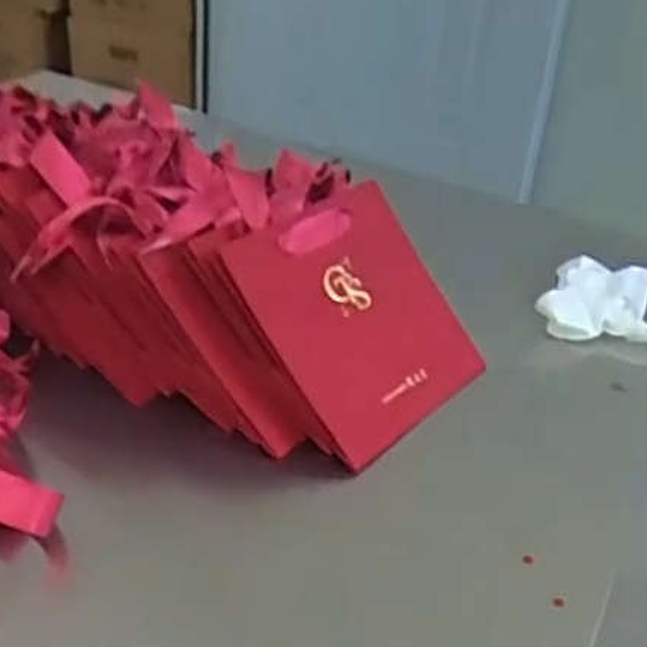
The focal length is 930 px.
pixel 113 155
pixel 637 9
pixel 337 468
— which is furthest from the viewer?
pixel 113 155

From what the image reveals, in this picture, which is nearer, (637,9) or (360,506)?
(637,9)

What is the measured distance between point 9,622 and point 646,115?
465 mm

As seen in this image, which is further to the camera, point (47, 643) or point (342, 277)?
point (342, 277)

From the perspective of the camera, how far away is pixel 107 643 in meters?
0.46

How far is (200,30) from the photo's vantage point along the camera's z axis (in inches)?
89.33

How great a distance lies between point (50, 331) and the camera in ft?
1.84

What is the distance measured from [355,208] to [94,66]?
2206 mm

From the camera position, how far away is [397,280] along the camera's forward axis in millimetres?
566

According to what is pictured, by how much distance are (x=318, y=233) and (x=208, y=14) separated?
176.4cm

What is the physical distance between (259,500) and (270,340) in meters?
0.09

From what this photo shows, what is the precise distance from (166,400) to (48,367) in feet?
0.26

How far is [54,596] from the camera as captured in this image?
45.2cm

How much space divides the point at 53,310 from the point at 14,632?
0.622 feet

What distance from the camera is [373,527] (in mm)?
510

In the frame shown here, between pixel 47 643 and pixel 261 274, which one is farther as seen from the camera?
pixel 261 274

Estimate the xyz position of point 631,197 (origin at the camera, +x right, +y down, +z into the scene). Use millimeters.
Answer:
(233, -95, 705)

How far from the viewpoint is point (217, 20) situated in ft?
6.99

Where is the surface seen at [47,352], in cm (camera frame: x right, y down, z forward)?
(-16.3, 1.7, 55.5)

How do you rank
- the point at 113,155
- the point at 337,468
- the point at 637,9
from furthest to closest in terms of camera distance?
the point at 113,155, the point at 337,468, the point at 637,9

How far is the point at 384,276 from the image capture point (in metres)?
0.56

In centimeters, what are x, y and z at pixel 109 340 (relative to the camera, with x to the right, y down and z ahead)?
(-12.3, 1.0, 53.8)

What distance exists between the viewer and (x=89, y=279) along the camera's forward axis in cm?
53.9
